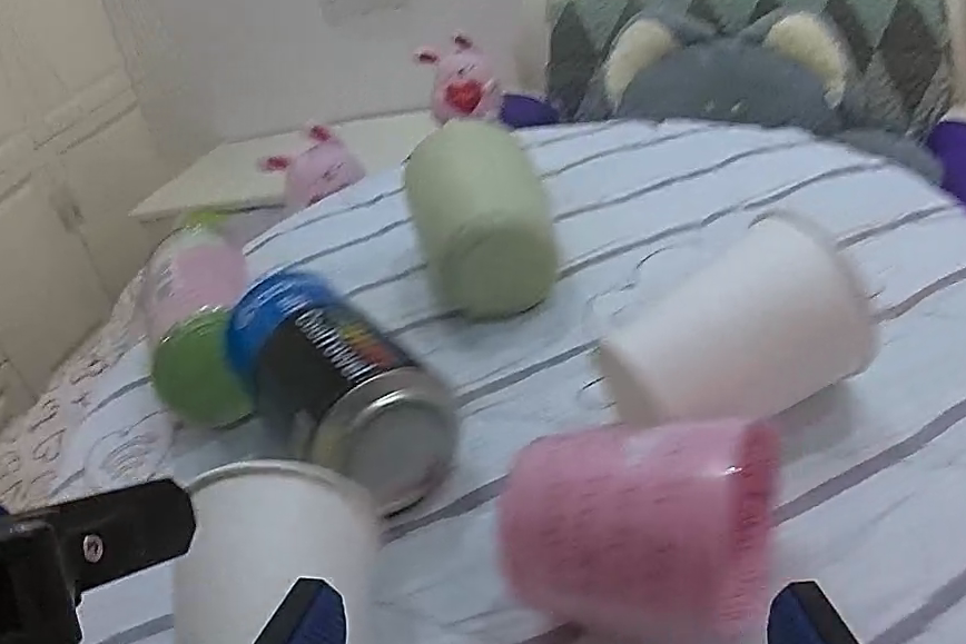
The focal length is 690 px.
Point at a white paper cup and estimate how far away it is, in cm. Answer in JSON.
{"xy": [766, 327], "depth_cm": 22.0}
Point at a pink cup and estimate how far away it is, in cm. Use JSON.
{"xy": [630, 533], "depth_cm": 16.8}
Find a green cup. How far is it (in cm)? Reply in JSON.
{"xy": [475, 196], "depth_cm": 31.7}
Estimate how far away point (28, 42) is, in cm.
126.0
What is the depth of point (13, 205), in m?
1.35
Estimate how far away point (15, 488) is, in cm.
100.5
